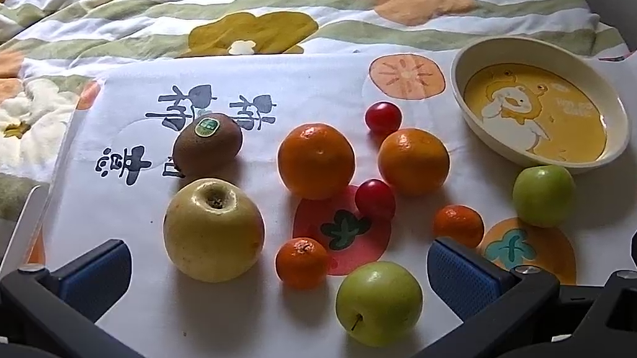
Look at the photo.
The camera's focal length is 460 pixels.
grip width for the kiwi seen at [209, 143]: 1.8 in
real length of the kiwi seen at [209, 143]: 2.5 in
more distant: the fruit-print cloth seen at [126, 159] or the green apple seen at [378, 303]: The fruit-print cloth
